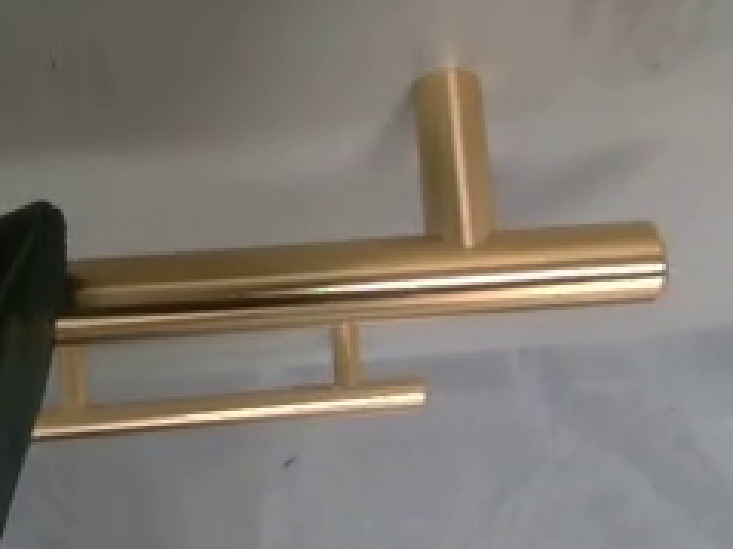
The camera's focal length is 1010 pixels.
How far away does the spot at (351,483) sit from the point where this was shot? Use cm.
51.6 centimetres
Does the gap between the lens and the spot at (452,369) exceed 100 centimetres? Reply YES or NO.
NO
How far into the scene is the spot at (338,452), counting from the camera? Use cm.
51.9 centimetres
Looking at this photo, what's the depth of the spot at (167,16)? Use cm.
16.3 centimetres
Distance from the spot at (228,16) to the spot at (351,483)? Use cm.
38.3 centimetres
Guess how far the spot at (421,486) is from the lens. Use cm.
51.7 centimetres
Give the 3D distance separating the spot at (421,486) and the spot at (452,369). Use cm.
6.2 centimetres
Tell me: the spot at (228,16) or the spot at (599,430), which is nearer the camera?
the spot at (228,16)
